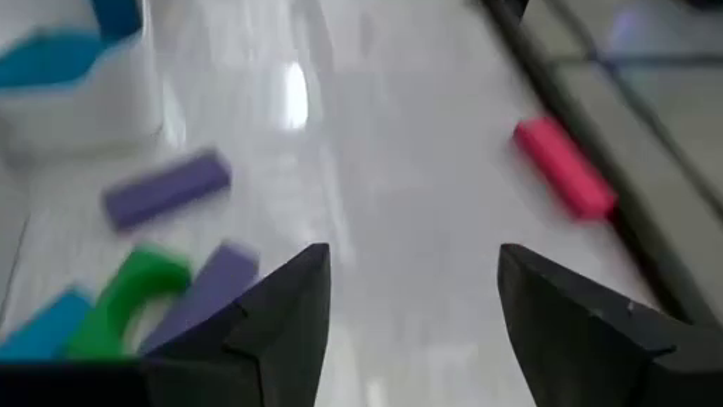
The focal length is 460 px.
Q1. Would the long red bar-shaped block at (542, 140) need a longer hook than the blue block at (35, 344) to pull it in to the camera?
A1. yes

Q2. Nudging the purple block at (163, 190) so it sits nearer the image's vertical centre line means moving it which way, left or right?
A2. right

Q3. Would the blue block at (35, 344) need a longer hook than the long red bar-shaped block at (542, 140) to pull it in to the camera?
A3. no

Q4. From the wrist camera's view, on which side of the gripper, right or left, could another object sit while sharing the long red bar-shaped block at (542, 140)'s side?
A4. right

Q5. Approaching the purple block at (163, 190) to sweep it apart from the blue block at (35, 344): come at it from the right or left, in camera terms?
A5. left

Q6. If a robot that mixes up left and right were told to grab the one on the left in this view, which of the blue block at (35, 344) or the long red bar-shaped block at (542, 140) would it grab?
A6. the long red bar-shaped block

